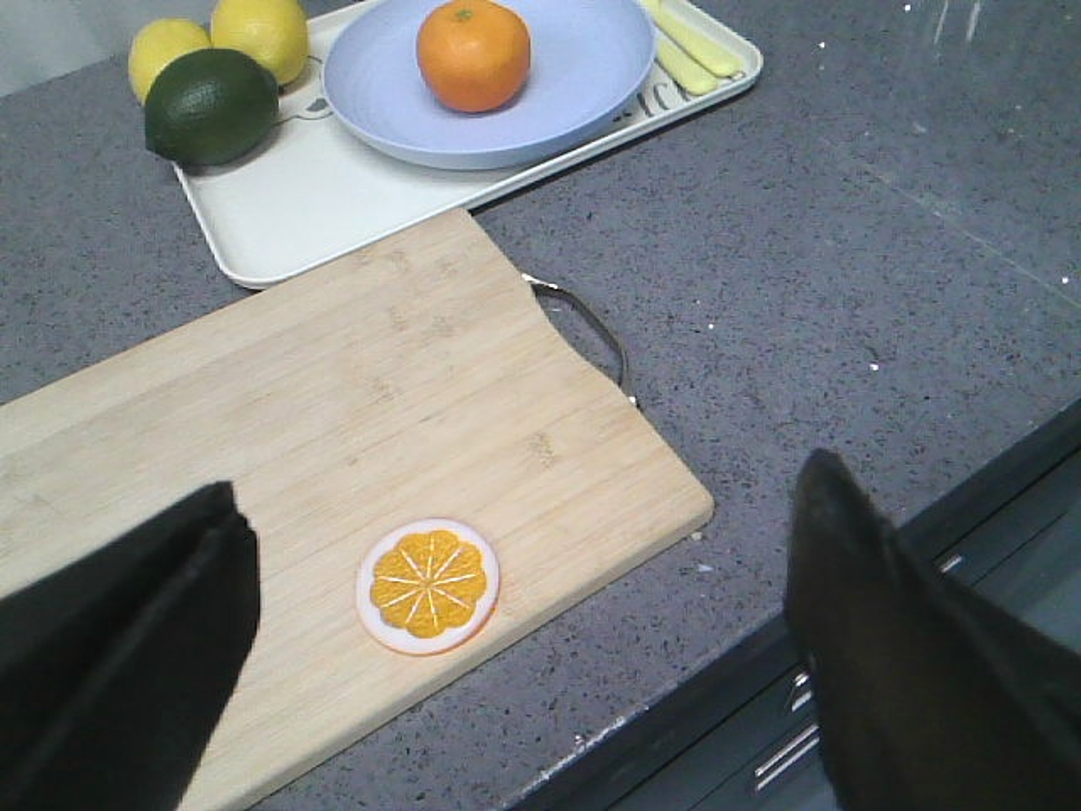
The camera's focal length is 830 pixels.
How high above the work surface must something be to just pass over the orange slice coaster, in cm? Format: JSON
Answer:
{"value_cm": 2.0}
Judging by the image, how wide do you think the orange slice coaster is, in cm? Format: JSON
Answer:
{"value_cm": 5.8}
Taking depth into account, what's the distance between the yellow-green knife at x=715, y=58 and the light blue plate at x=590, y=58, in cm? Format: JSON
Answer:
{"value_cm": 8.7}
